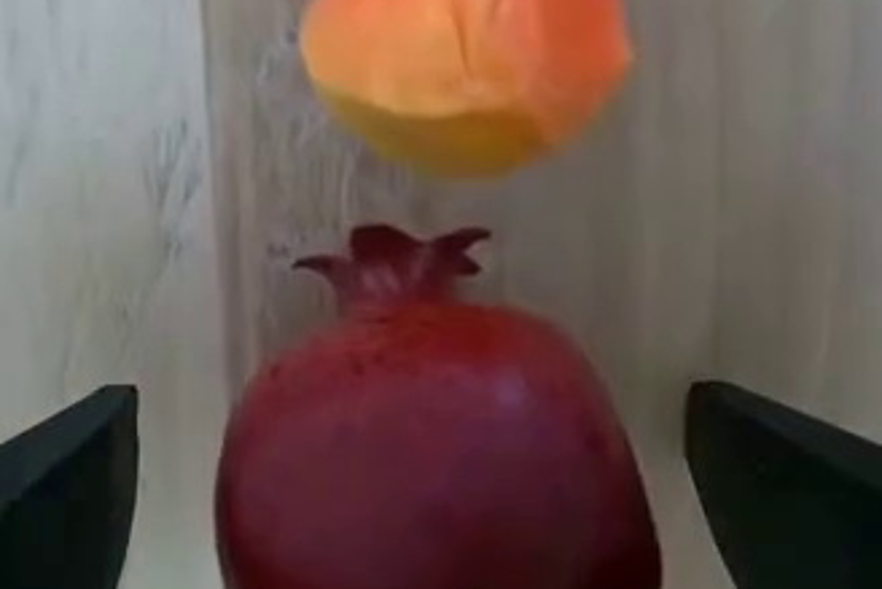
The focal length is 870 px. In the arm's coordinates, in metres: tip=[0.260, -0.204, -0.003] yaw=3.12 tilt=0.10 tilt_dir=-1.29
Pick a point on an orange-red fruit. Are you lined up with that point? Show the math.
Orange-red fruit: at (471, 6)
Where the gripper would land: (410, 413)
Error right in the image: about 0.003 m
Error up in the image: about 0.049 m
Image right, in the arm's axes = (cos(yaw), sin(yaw)) = (cos(3.12), sin(3.12)) = (-1.000, 0.022)
Image up, in the arm's axes = (-sin(yaw), cos(yaw)) = (-0.022, -1.000)
Move = error right * image right + error up * image up = 0.003 * (-1.000, 0.022) + 0.049 * (-0.022, -1.000) = (-0.004, -0.049) m
New position = tip + move = (0.260, -0.204) + (-0.004, -0.049) = (0.256, -0.253) m
Distance to move = sqrt((-0.004)^2 + (-0.049)^2) = 0.049 m
Lined up (within 0.02 m)? 0.049 >= 0.02, so no
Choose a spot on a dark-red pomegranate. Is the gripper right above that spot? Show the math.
Dark-red pomegranate: at (436, 490)
Where the gripper would land: (410, 413)
Error right in the image: about 0.000 m
Error up in the image: about 0.010 m (measured parallel to the ground, though from here the point appears below the landing spot)
Image right, in the arm's axes = (cos(yaw), sin(yaw)) = (cos(3.12), sin(3.12)) = (-1.000, 0.022)
Image up, in the arm's axes = (-sin(yaw), cos(yaw)) = (-0.022, -1.000)
Move = error right * image right + error up * image up = 0.000 * (-1.000, 0.022) + 0.010 * (-0.022, -1.000) = (0.000, -0.010) m
New position = tip + move = (0.260, -0.204) + (0.000, -0.010) = (0.260, -0.214) m
Distance to move = sqrt(0.000^2 + (-0.010)^2) = 0.010 m
Lined up (within 0.02 m)? 0.010 < 0.02, so yes
